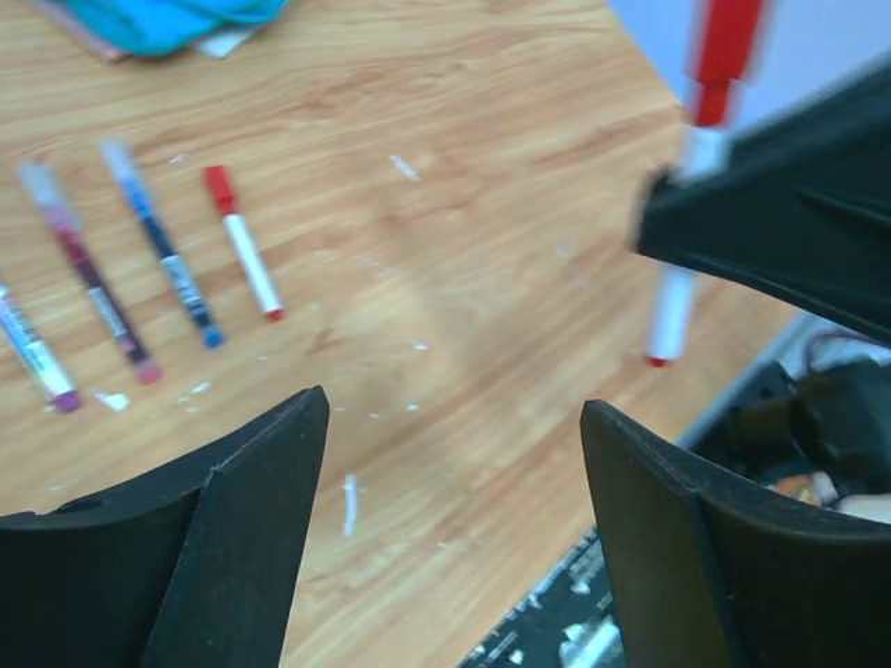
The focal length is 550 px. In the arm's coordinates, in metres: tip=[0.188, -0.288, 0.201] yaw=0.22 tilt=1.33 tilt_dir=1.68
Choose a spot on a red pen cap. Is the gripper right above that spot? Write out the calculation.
Red pen cap: pixel (731, 24)
Spot straight below the gripper: (317, 499)
Error right in the picture: about 0.020 m
Error up in the picture: about 0.056 m
Picture right, in the arm's axes = (cos(yaw), sin(yaw)) = (cos(0.22), sin(0.22)) = (0.976, 0.218)
Picture up, in the arm's axes = (-sin(yaw), cos(yaw)) = (-0.218, 0.976)
Move = error right * picture right + error up * picture up = 0.020 * (0.976, 0.218) + 0.056 * (-0.218, 0.976) = (0.007, 0.059) m
Target = tip + move = (0.188, -0.288) + (0.007, 0.059) = (0.195, -0.229) m
Distance to move = sqrt(0.007^2 + 0.059^2) = 0.059 m
Lined up (within 0.02 m)? 0.059 >= 0.02, so no
